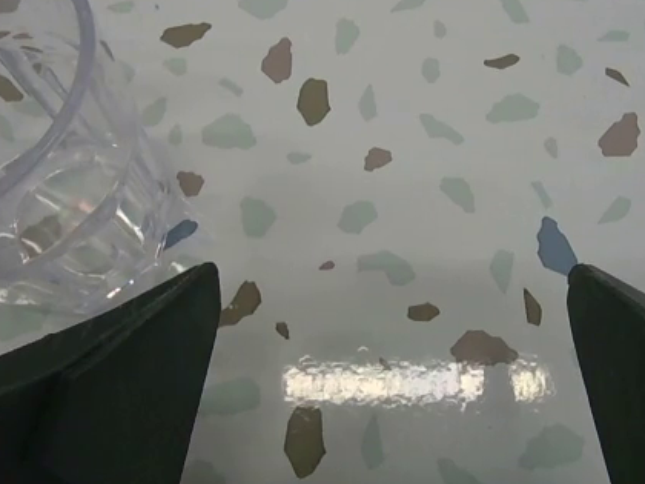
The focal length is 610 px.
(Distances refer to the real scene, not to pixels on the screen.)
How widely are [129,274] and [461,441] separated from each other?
0.394 feet

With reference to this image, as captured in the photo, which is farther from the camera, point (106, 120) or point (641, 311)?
point (106, 120)

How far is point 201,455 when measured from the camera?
18.9 cm

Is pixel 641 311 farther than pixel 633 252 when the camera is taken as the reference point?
No

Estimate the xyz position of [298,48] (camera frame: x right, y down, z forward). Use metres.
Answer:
(-0.009, -0.076, 0.236)

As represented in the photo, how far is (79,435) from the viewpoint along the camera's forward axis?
9.1 centimetres

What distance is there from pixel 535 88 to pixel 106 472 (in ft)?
0.63

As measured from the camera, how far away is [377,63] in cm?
23.1

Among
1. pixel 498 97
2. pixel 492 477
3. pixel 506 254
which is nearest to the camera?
pixel 492 477

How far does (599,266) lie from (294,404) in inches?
4.35

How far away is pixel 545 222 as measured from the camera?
0.668 feet

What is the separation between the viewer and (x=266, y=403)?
192 millimetres

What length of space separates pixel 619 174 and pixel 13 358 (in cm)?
19.4

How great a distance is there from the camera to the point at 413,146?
218 mm

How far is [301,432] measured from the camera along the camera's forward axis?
0.618ft

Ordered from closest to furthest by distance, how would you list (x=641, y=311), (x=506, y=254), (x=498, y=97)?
(x=641, y=311)
(x=506, y=254)
(x=498, y=97)

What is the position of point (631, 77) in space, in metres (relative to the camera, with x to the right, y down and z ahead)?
(0.121, -0.064, 0.220)

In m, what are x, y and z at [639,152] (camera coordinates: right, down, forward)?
(0.117, -0.033, 0.209)

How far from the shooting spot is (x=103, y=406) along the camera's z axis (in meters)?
0.10

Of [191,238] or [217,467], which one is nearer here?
[217,467]

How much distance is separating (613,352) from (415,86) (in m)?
0.14

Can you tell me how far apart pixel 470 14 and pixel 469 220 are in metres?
0.09

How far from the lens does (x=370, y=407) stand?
18.9cm
